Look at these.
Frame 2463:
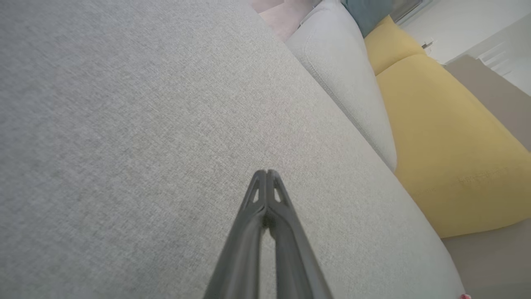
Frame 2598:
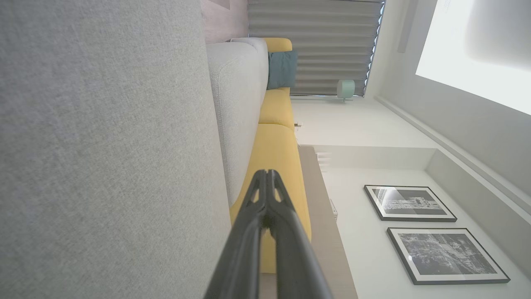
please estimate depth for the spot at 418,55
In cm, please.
262.3 centimeters
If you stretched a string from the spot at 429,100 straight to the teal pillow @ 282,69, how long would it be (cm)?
186.4 centimeters
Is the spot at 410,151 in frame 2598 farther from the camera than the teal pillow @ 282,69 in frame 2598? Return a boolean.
false
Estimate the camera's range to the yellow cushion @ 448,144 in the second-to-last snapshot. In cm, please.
68.1 centimeters
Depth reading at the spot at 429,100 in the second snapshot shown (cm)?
243.1 centimeters
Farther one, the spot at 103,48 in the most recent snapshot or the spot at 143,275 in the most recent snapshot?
the spot at 143,275 in the most recent snapshot
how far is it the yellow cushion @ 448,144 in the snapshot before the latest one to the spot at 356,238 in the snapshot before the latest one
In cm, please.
71.2 centimeters
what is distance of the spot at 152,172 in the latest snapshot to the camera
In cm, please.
19.8 centimeters
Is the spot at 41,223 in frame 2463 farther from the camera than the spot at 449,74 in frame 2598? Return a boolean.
false
